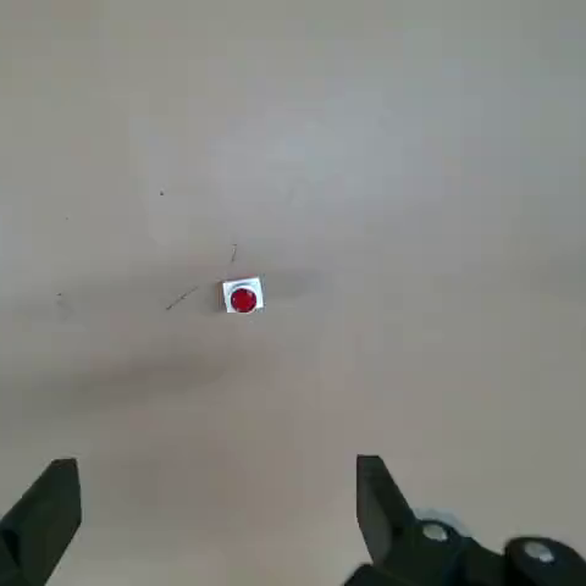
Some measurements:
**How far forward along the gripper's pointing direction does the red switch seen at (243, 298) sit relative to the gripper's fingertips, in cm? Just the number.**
28.8

